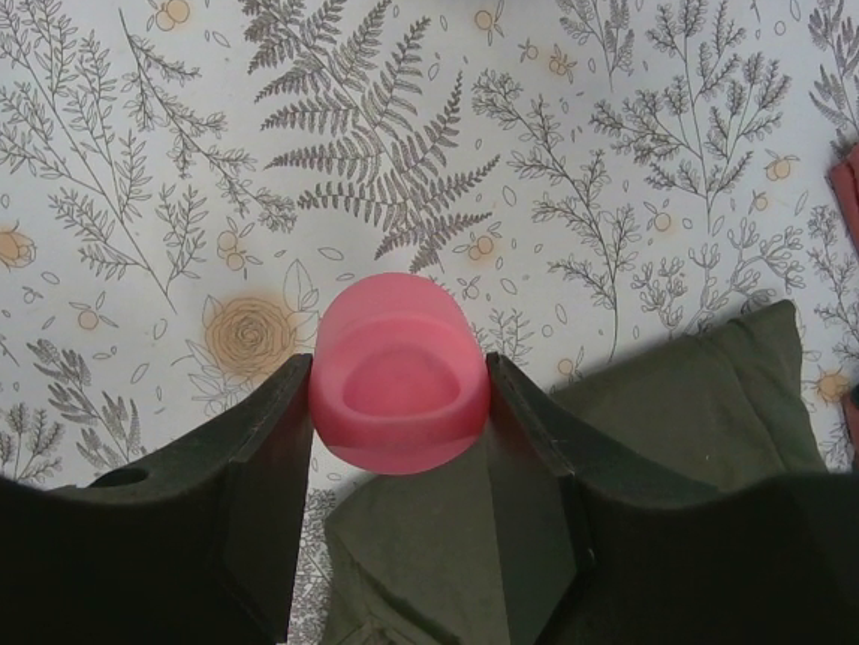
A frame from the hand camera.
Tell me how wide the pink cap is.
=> Approximately 3.8 cm
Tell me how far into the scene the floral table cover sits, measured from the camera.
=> Approximately 27.1 cm
